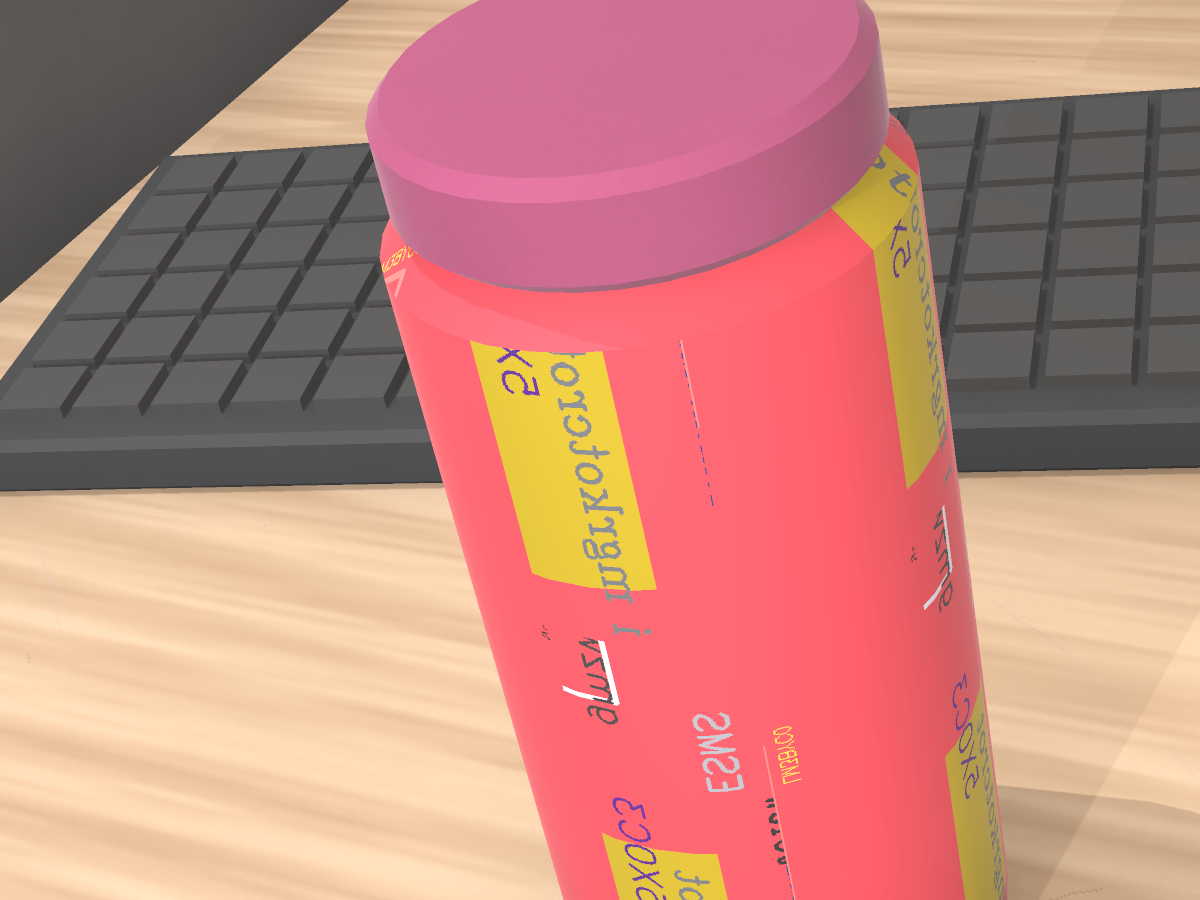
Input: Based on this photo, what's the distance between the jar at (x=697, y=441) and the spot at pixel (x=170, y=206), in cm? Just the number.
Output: 32.8
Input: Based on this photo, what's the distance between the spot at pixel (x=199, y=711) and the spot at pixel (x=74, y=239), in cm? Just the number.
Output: 20.9
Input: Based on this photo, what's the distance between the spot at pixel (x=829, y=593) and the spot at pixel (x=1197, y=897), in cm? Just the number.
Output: 10.3
